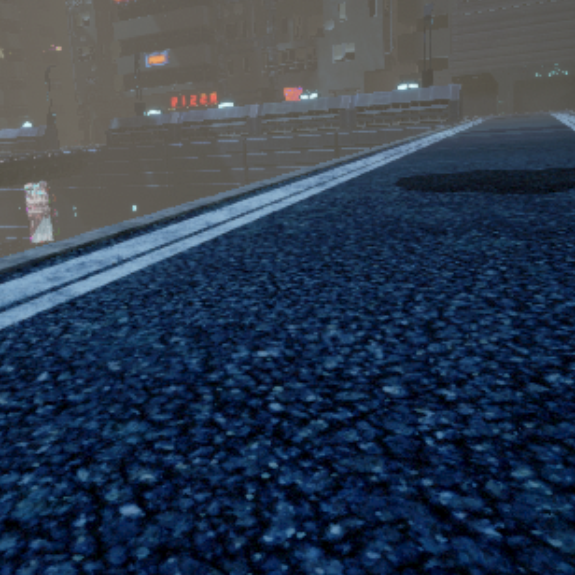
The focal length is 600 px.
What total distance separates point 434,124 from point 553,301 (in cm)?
3460

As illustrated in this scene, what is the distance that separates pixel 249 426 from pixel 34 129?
49.7 m

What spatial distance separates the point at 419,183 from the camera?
6568mm

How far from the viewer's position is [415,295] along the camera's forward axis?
264 centimetres

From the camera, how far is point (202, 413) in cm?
162

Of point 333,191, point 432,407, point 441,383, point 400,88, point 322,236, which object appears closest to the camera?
point 432,407

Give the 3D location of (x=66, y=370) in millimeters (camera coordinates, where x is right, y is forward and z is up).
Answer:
(-740, 1901, -276)

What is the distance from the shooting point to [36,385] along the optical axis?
1.79m

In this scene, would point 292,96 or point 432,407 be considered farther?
point 292,96

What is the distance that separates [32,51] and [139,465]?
2834 inches

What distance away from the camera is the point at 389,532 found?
118cm

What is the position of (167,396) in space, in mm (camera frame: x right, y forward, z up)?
(-359, 1718, -314)

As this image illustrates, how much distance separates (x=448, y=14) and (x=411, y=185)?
4171 cm

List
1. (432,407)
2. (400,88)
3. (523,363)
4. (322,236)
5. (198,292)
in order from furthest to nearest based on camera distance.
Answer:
(400,88) > (322,236) > (198,292) > (523,363) > (432,407)

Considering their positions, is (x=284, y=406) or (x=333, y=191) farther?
(x=333, y=191)

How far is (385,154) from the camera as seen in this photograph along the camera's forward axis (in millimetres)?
11639

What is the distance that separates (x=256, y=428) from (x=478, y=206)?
3789 mm

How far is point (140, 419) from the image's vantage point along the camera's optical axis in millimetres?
1587

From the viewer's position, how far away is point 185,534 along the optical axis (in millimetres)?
1151

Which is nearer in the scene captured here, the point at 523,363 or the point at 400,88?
the point at 523,363

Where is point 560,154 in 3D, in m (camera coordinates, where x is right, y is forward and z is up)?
(3.66, 9.08, 1.89)

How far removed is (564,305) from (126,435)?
1743 millimetres

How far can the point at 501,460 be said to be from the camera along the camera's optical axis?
143 centimetres
